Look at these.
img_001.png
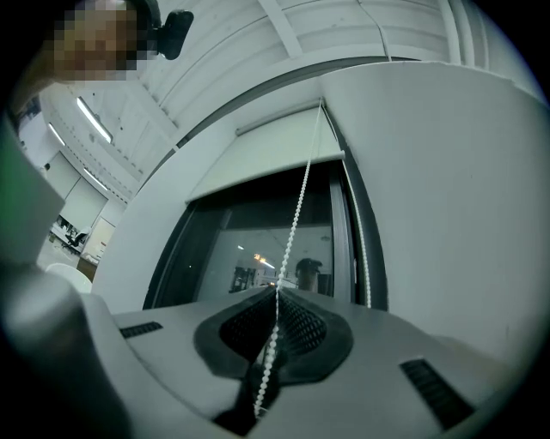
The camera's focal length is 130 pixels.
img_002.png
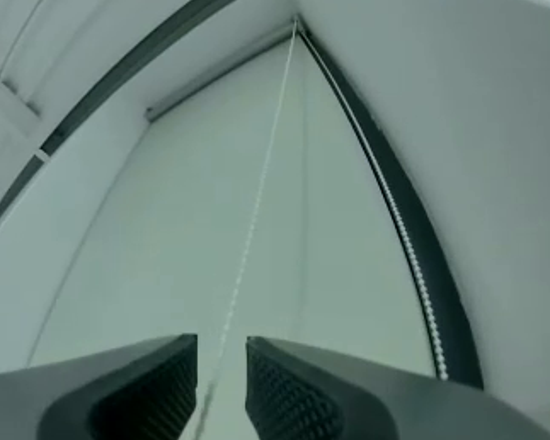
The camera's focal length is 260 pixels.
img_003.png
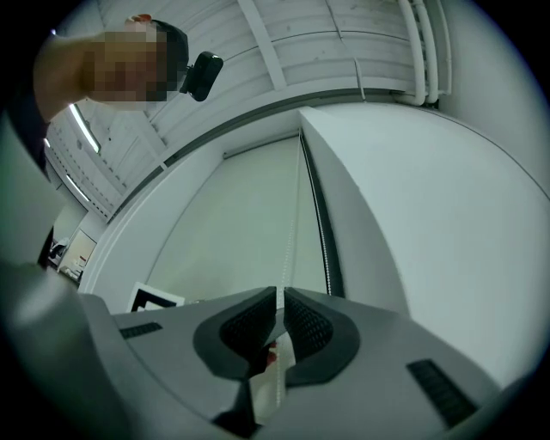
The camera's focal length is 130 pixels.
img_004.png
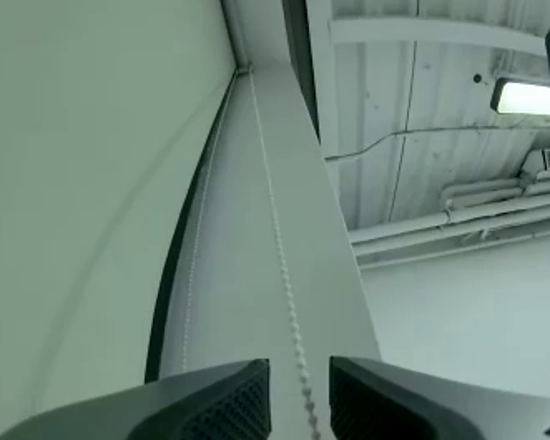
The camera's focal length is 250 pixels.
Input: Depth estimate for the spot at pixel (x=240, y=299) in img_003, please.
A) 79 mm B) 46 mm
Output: A
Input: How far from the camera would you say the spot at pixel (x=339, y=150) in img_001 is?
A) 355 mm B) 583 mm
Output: A
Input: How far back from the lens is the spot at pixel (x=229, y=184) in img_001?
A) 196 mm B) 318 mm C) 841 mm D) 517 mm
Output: D
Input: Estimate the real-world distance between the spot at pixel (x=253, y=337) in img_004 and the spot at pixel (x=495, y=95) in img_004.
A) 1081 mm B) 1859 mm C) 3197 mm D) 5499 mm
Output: B
